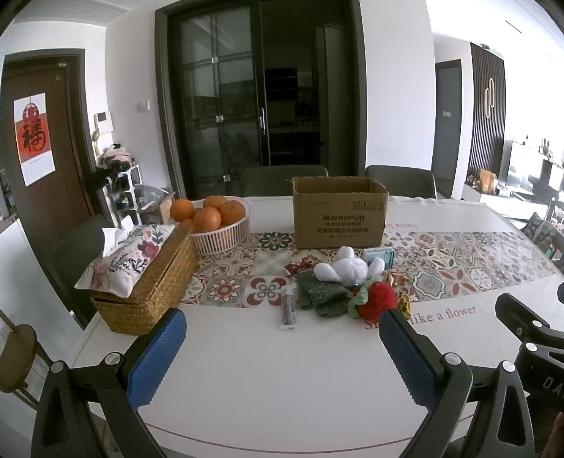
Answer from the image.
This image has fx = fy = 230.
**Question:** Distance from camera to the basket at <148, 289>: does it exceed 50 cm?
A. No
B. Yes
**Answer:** A

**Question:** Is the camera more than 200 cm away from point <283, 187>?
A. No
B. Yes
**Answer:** A

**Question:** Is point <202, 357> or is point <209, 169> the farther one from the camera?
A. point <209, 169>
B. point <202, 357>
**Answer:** A

